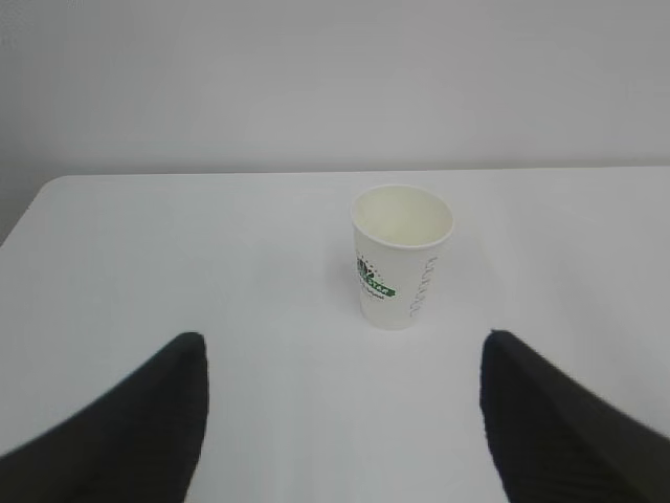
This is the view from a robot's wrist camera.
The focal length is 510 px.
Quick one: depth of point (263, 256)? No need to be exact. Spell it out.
fifty-six centimetres
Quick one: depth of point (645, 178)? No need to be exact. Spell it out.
sixty-seven centimetres
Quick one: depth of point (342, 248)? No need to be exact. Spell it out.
fifty-six centimetres
